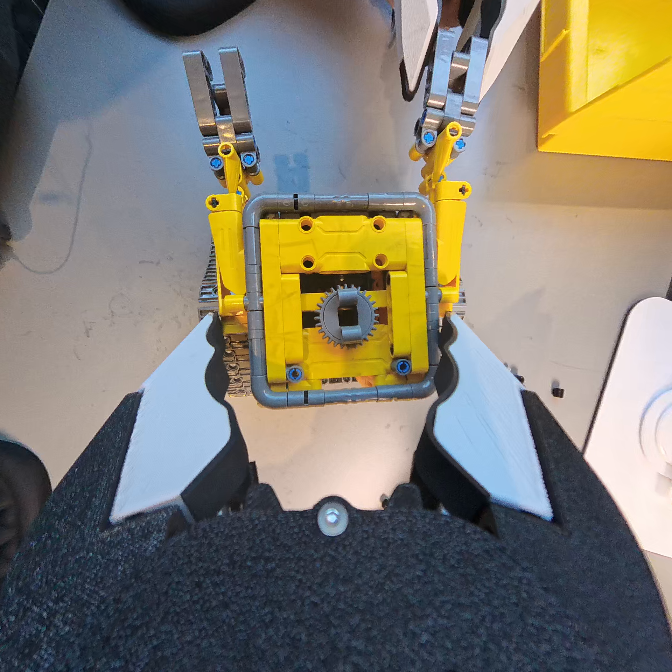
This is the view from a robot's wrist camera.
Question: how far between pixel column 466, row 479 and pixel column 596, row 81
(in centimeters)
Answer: 38.5 centimeters

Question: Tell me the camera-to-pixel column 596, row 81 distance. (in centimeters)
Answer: 25.5 centimeters

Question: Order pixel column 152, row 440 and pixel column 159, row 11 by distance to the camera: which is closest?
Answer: pixel column 152, row 440

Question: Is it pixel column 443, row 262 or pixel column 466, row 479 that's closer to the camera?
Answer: pixel column 466, row 479

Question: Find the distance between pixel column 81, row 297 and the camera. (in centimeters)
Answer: 22.1 centimeters

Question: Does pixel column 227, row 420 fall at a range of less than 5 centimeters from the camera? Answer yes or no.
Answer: no

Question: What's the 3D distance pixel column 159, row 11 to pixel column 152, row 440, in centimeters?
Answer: 31.8 centimeters

